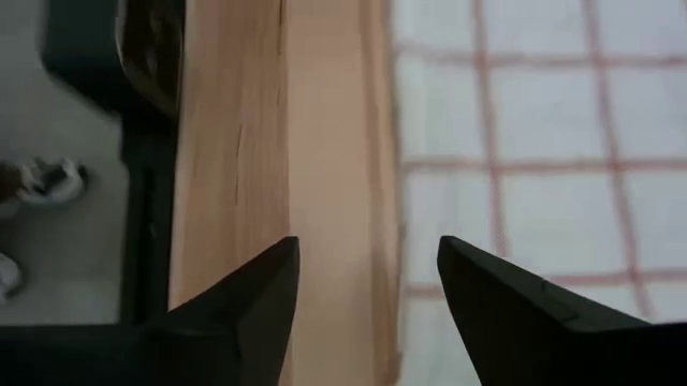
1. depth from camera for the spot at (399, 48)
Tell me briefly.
About 177 mm from the camera.
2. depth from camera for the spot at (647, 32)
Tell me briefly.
About 191 mm from the camera.
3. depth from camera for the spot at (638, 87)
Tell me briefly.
About 183 mm from the camera.
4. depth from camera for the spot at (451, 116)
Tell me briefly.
About 172 mm from the camera.
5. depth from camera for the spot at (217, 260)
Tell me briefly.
About 149 mm from the camera.
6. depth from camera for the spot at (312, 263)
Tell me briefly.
About 152 mm from the camera.
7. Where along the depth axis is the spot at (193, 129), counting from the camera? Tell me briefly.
Estimated at 159 mm.
